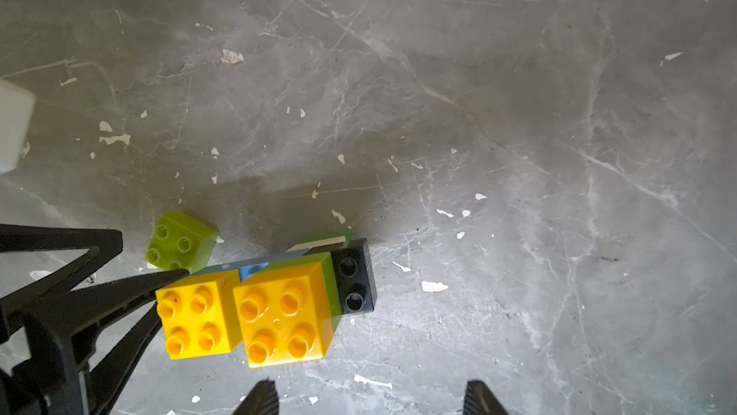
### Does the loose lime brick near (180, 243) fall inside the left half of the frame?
yes

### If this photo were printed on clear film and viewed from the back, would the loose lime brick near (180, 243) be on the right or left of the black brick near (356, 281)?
right

